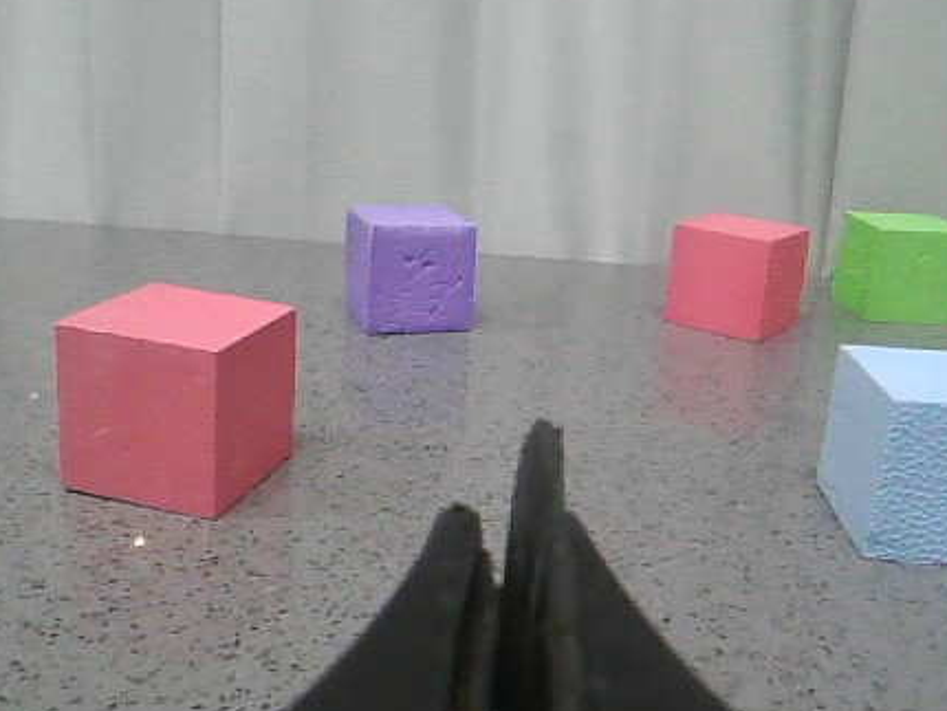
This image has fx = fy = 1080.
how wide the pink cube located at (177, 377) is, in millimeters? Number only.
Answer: 81
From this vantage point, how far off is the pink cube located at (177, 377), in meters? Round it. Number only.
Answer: 0.35
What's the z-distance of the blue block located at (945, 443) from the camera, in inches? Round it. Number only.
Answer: 14
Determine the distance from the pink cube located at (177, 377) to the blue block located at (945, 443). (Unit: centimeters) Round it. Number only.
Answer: 26
